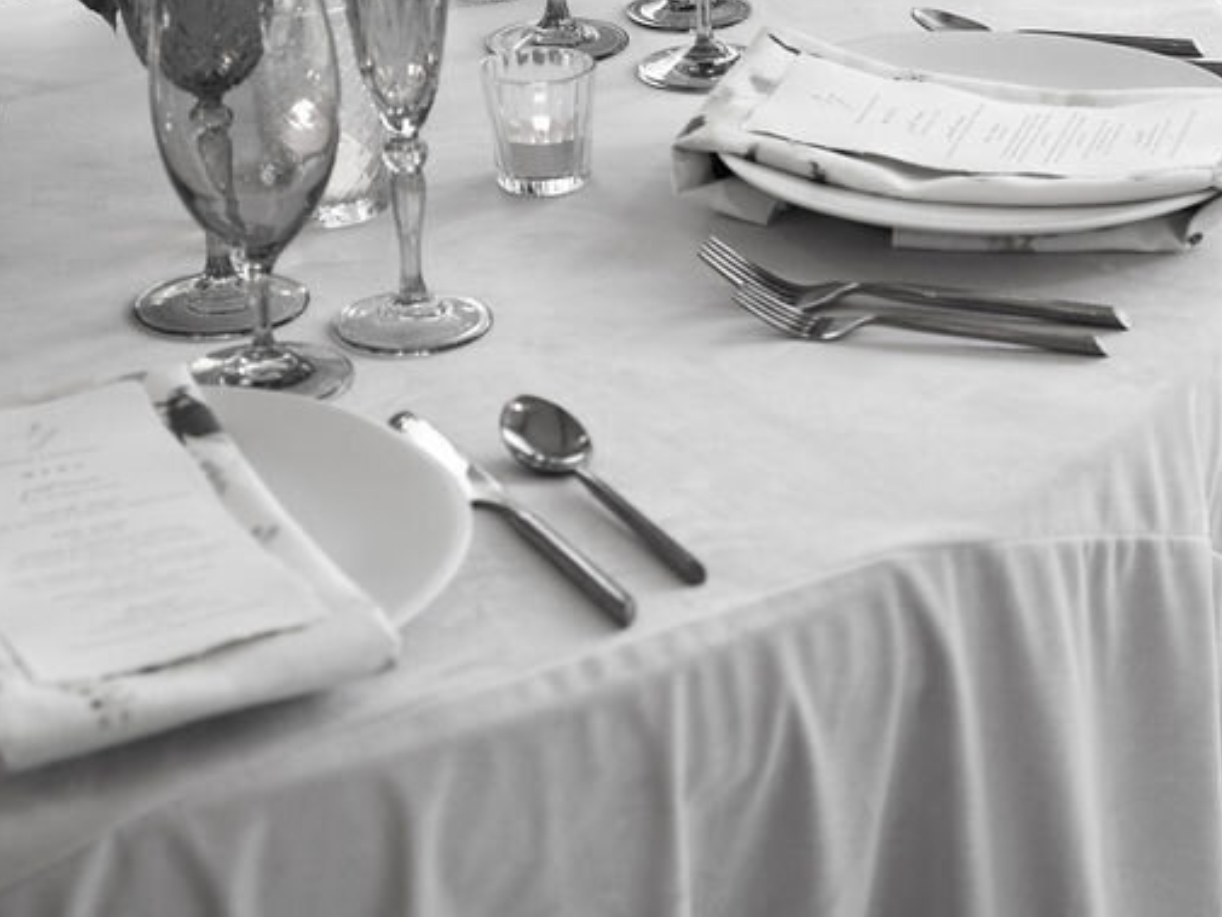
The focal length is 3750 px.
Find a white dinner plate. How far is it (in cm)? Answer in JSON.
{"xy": [995, 66], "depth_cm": 198.5}
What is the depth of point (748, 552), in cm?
155.2
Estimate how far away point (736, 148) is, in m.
1.82
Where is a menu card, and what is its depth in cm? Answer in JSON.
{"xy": [993, 124], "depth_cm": 187.4}
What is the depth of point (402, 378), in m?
1.68
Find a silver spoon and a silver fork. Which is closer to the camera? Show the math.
Silver spoon: pixel (1107, 37), depth ≈ 203.3 cm
Silver fork: pixel (898, 291), depth ≈ 174.1 cm
Compare the depths: 174.1 < 203.3
Closer: silver fork
